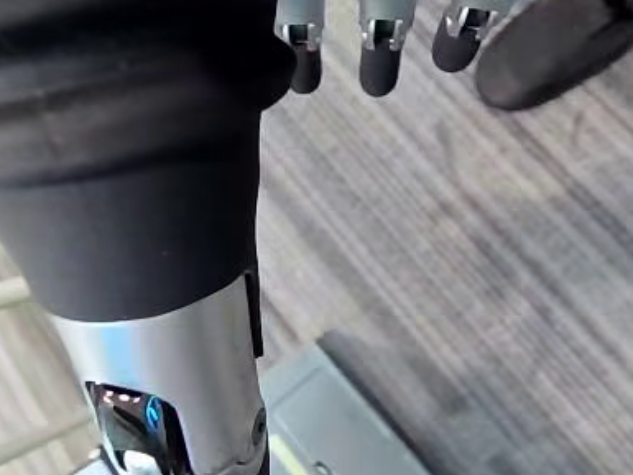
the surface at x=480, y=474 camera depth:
49.2cm
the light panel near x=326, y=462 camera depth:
46.7cm
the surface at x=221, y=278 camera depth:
6.7cm
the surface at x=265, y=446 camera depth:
9.0cm
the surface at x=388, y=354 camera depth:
51.5cm
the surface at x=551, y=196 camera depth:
41.1cm
